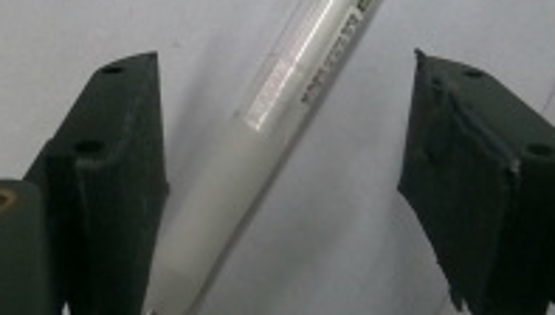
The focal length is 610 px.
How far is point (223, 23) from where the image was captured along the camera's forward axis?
120 millimetres

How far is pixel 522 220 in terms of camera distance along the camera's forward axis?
80mm

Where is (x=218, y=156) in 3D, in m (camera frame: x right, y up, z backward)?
(-0.012, 0.000, -0.118)

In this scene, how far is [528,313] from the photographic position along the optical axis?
3.41 inches

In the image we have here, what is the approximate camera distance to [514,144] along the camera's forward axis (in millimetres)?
79

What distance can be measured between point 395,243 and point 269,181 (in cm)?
2.8

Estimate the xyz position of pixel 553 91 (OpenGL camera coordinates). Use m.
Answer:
(0.053, 0.013, -0.120)

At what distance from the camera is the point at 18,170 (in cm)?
12.1

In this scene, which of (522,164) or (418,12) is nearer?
(522,164)

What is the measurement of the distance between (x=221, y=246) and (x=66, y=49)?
0.05 metres

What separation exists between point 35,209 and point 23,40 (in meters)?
0.06

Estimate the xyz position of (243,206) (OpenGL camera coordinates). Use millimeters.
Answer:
(-7, -10, -118)

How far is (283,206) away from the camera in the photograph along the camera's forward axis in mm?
121

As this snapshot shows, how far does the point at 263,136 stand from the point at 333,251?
0.087 ft

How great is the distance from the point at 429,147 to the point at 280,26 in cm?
4.0

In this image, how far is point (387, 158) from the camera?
0.12 m

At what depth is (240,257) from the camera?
0.12 metres

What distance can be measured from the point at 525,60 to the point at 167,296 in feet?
0.27

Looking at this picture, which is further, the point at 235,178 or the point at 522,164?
the point at 235,178

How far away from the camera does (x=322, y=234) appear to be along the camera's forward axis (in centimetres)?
12.1

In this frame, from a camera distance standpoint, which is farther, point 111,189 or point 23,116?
point 23,116
